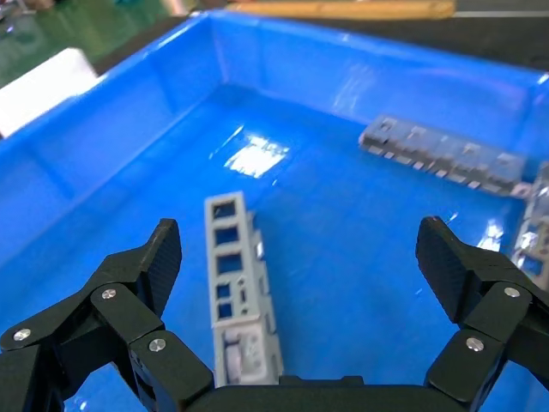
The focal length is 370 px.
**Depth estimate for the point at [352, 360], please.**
201 mm

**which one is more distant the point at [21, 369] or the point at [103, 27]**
The point at [103, 27]

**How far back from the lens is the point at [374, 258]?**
238 mm

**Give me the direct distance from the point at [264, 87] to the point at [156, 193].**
151 mm

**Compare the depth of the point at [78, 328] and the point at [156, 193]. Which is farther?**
The point at [156, 193]

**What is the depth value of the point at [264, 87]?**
363 mm

